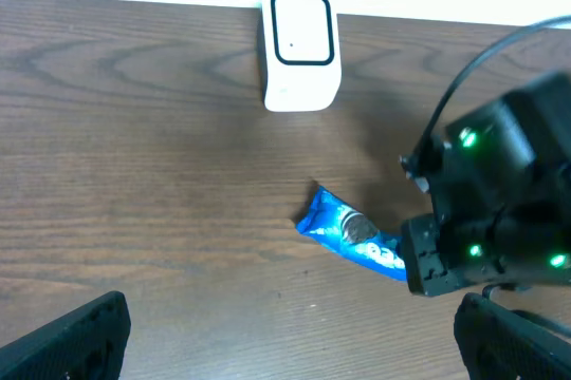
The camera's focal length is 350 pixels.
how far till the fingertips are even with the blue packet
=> 23.9 centimeters
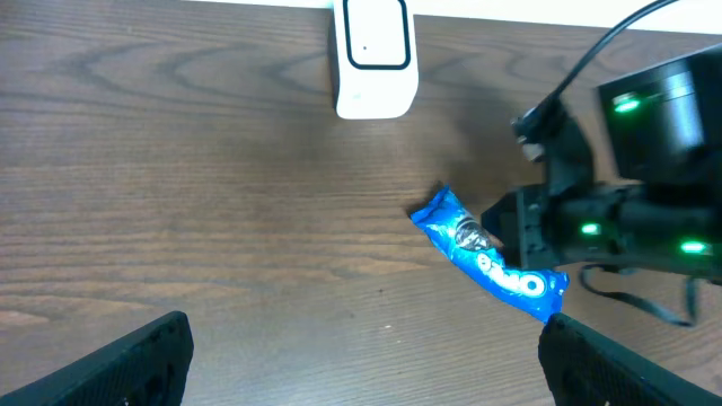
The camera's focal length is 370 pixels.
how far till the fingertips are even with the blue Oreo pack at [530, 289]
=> 23.2 centimeters
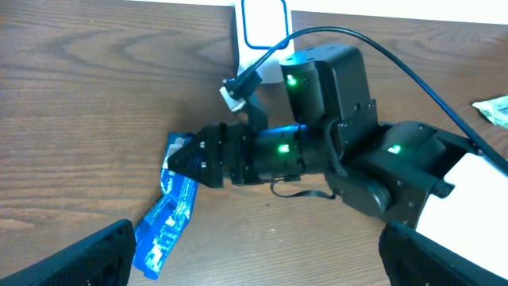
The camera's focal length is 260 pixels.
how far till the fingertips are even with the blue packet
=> 15.8 centimeters
